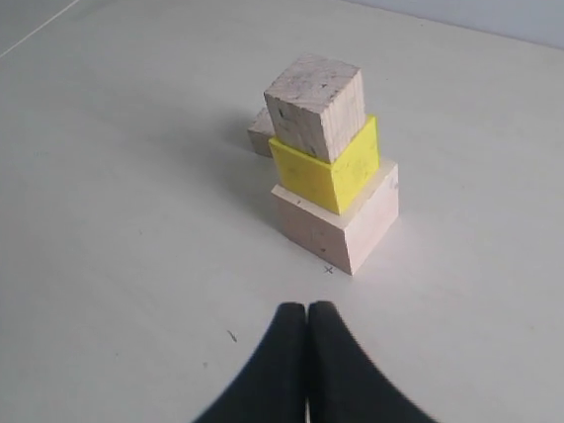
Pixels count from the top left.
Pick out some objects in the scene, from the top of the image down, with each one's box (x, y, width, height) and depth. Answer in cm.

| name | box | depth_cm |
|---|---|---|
| wooden block | [264, 53, 101, 110] | 31.6 |
| wooden block | [248, 108, 27, 49] | 52.9 |
| yellow block | [270, 116, 109, 98] | 36.9 |
| wooden block | [272, 159, 126, 116] | 40.4 |

